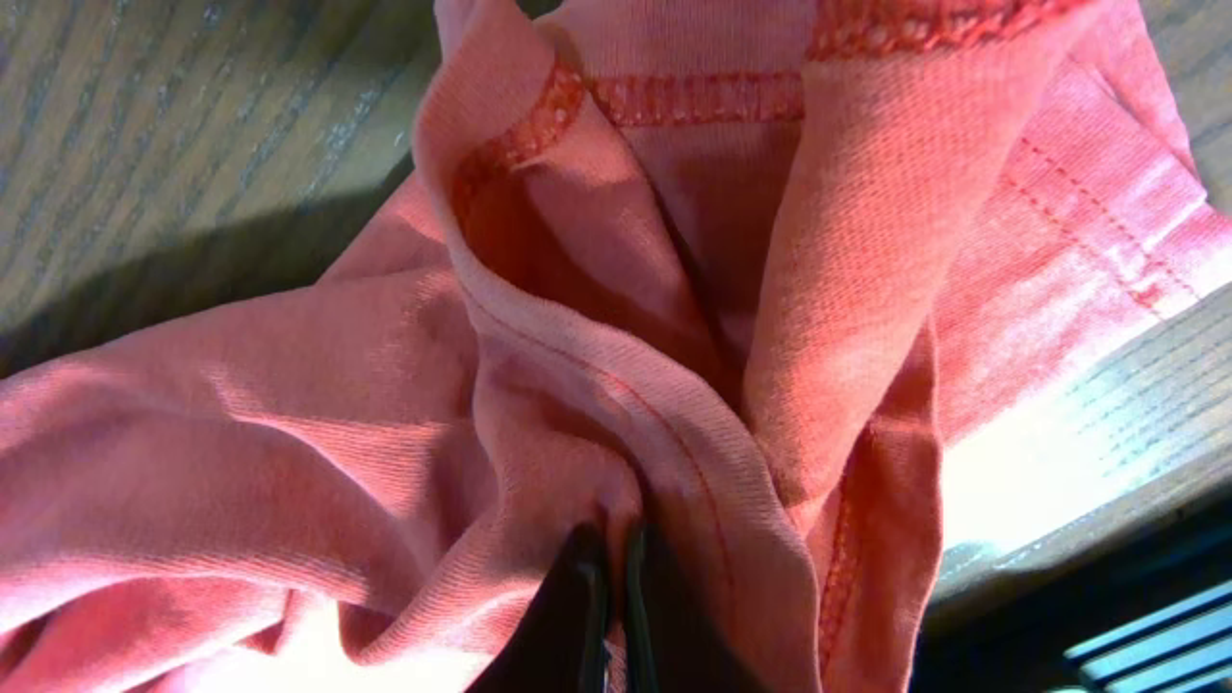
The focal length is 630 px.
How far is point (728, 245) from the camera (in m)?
0.115
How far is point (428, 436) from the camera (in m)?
0.123
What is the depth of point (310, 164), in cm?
11.3
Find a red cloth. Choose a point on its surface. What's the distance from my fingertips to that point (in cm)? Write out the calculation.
Where the fingertips would meet: pixel (609, 573), depth ≈ 9.5 cm
Red cloth: pixel (511, 414), depth ≈ 10.7 cm
Forward = object depth - fingertip depth = 10.7 - 9.5 = 1.2 cm
Right of the fingertips ≈ -1.7 cm
Down from the fingertips ≈ -2.3 cm
Total distance = sqrt(forward^2 + right^2 + down^2) = sqrt(1.2^2 + (-1.7)^2 + (-2.3)^2) = 3.1 cm
